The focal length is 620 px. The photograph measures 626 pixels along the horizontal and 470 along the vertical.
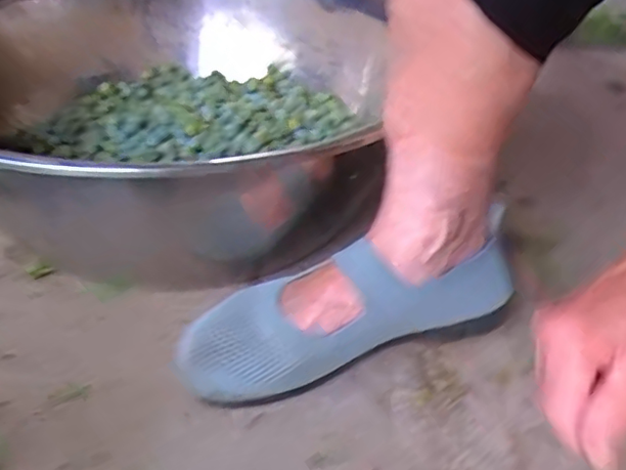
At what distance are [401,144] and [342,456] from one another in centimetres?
18.9

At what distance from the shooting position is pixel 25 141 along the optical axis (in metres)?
0.584

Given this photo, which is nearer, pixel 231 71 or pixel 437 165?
pixel 437 165

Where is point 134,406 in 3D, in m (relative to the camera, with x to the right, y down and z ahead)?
(-0.113, 0.108, 0.393)

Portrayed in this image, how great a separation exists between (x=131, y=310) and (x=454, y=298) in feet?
0.768

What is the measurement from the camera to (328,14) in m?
0.635

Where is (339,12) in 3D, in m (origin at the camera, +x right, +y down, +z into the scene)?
(0.027, -0.227, 0.626)

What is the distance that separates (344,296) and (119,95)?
398 millimetres

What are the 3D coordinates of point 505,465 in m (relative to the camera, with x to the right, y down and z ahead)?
(0.115, 0.137, 0.370)

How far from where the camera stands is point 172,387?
40.4cm

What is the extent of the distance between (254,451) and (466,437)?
0.431 feet

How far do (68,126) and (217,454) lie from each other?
0.388m

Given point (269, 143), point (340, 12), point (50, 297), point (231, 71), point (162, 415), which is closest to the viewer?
point (162, 415)

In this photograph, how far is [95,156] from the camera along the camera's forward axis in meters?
0.549

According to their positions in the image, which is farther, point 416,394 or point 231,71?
point 231,71

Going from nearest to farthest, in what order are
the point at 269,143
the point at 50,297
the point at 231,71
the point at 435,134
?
the point at 435,134 → the point at 50,297 → the point at 269,143 → the point at 231,71

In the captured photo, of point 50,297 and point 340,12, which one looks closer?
point 50,297

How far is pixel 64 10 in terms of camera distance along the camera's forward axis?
0.632 metres

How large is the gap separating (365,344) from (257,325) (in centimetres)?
7.2

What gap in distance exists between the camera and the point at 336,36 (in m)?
0.644

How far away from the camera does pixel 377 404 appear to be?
397 millimetres

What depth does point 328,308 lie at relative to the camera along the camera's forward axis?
0.386m

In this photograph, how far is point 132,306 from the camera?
46.1cm
